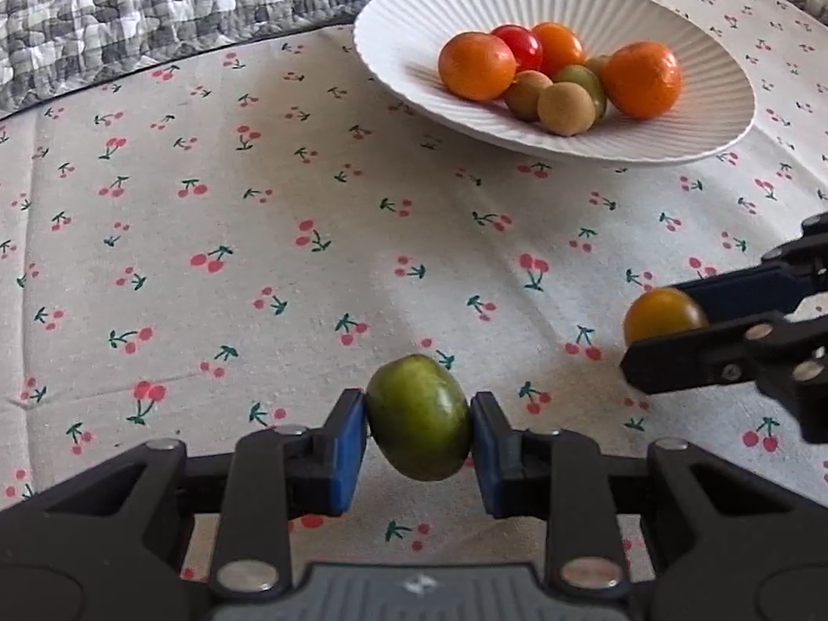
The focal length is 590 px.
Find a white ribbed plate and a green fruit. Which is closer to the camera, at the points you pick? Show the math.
White ribbed plate: at (402, 31), depth ≈ 29.6 cm
Green fruit: at (415, 403), depth ≈ 13.6 cm
Compare the depths: 13.6 < 29.6
Closer: green fruit
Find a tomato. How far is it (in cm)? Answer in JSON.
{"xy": [524, 45], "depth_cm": 28.5}
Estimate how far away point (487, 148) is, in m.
0.275
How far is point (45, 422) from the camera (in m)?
0.171
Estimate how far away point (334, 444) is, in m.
0.109
